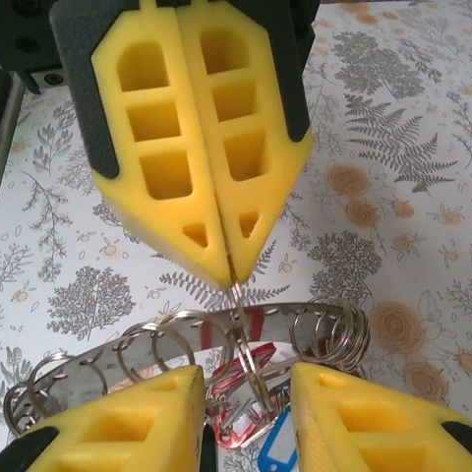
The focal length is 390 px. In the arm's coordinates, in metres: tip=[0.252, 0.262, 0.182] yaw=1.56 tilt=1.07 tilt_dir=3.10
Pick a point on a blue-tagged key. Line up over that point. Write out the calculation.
Blue-tagged key: at (278, 454)
Going straight down, the gripper lands at: (230, 460)
Gap right in the picture ≈ 0.029 m
Gap up in the picture ≈ 0.001 m
Picture right, in the arm's axes = (cos(yaw), sin(yaw)) = (cos(1.56), sin(1.56)) = (0.011, 1.000)
Picture up, in the arm's axes = (-sin(yaw), cos(yaw)) = (-1.000, 0.011)
Move = gap right × picture right + gap up × picture up = 0.029 × (0.011, 1.000) + 0.001 × (-1.000, 0.011) = (-0.001, 0.029) m
Goal = tip + move = (0.252, 0.262) + (-0.001, 0.029) = (0.251, 0.291) m
Length of the move = √((-0.001)² + 0.029²) = 0.029 m
Lined up to begin with (within 0.02 m)? 0.029 ≥ 0.02, so no
